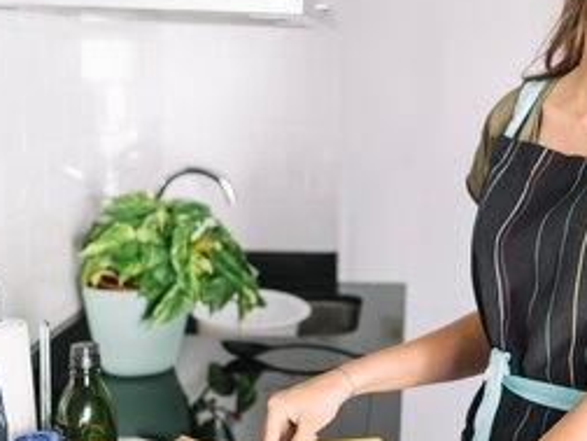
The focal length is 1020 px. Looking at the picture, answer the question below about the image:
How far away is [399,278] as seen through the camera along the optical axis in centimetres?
315

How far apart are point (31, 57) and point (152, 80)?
0.80 metres

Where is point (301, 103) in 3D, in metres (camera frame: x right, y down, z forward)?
(0.02, -0.32, 2.82)

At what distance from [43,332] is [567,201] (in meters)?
0.67

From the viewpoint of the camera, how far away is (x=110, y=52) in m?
2.30

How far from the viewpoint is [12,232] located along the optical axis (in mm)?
1824

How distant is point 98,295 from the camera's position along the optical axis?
190cm

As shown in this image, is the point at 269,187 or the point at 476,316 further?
the point at 269,187

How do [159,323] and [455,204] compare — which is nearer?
[159,323]

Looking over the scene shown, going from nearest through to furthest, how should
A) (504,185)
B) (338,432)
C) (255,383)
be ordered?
(504,185) → (338,432) → (255,383)

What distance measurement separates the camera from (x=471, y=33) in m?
3.00

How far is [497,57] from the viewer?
299cm

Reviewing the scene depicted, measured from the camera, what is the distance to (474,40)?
300cm

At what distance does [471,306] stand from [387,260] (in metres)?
0.30

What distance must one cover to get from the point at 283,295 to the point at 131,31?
0.72m

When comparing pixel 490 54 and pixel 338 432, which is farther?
pixel 490 54

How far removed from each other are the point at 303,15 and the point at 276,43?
1.56 metres

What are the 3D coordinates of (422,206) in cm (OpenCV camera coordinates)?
(40, -4, 312)

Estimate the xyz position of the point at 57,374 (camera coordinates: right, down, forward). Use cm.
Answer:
(-39, 25, 180)

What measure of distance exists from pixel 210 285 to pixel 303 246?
101 cm

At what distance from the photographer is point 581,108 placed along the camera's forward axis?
1204 mm

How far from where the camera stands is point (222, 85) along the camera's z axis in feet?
9.17

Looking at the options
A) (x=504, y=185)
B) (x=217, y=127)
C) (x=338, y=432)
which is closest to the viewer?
(x=504, y=185)
